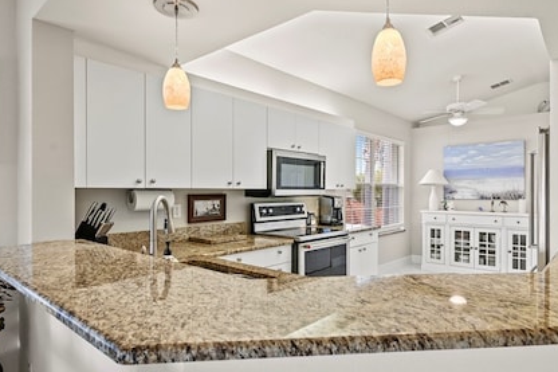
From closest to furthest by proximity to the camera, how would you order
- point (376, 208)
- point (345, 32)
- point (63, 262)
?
point (63, 262) < point (345, 32) < point (376, 208)

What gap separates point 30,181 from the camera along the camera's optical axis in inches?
84.0

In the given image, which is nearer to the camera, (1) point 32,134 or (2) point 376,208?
(1) point 32,134

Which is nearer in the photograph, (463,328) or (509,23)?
(463,328)

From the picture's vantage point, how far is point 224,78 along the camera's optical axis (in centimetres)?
352

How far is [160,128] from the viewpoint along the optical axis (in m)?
2.74

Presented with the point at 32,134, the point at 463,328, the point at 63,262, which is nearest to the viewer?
the point at 463,328

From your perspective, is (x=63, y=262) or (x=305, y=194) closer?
(x=63, y=262)

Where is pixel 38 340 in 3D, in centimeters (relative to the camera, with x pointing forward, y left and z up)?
(190, 118, -77)

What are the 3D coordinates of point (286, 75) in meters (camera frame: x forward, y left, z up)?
(4.17, -0.10, 1.19)

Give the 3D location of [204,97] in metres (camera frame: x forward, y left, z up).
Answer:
(3.06, 0.58, 0.69)

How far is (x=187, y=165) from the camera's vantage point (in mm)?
2894

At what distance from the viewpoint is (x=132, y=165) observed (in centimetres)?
257

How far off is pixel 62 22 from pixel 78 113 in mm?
488

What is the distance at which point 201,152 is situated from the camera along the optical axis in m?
3.00

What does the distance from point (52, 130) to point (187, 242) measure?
1.31 m

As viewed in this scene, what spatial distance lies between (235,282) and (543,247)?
2.36 meters

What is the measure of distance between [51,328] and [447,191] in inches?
226

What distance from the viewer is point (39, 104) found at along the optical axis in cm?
216

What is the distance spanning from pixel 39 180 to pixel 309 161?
248 cm

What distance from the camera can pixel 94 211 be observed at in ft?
8.62

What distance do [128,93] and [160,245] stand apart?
1.11 metres

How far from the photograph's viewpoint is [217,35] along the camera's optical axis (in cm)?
235
